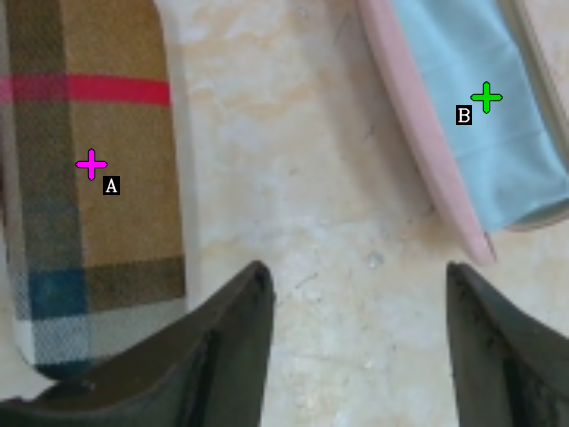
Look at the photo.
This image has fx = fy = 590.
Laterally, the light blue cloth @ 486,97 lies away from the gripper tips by 67 millimeters to the right.
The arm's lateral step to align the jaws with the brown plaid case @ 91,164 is 96 millimeters to the left.
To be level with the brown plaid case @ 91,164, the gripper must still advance 63 millimeters.
